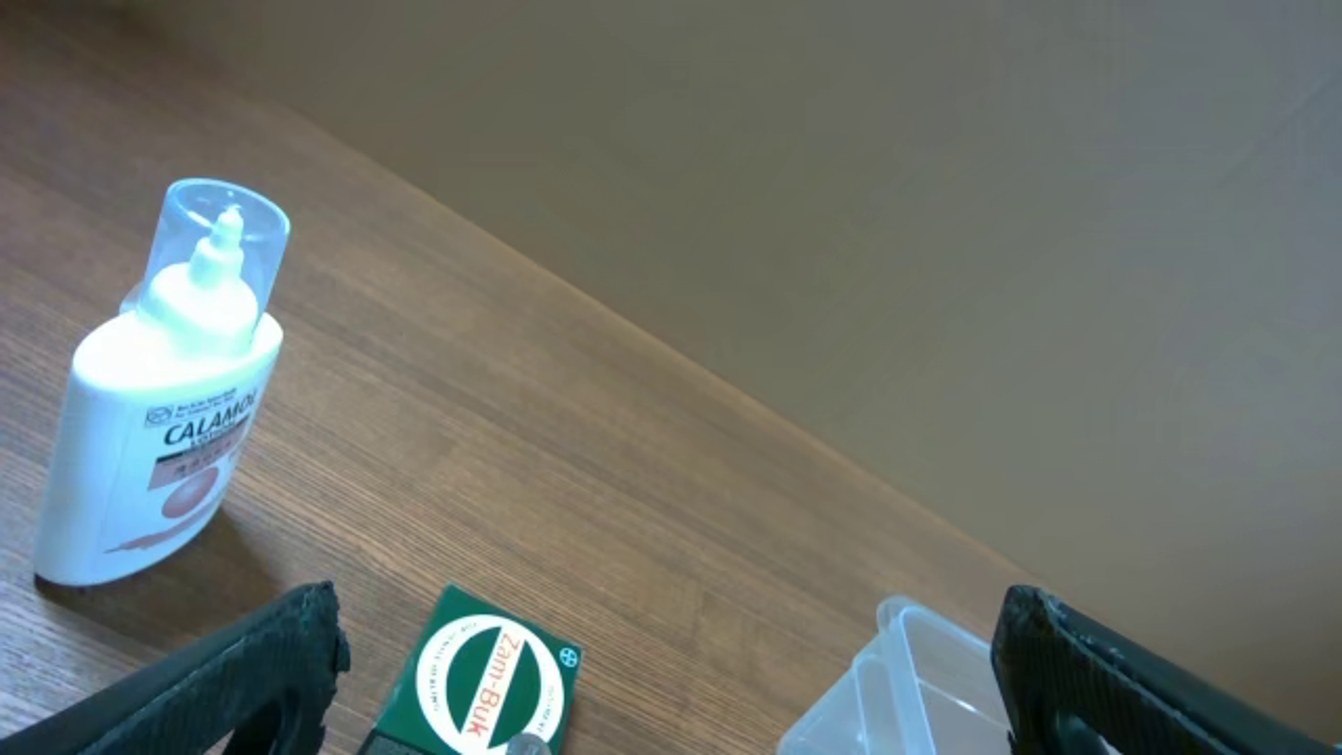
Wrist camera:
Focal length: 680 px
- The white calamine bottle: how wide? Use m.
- Approx. 0.053 meters.
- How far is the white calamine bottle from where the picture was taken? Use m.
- Approx. 0.186 meters.
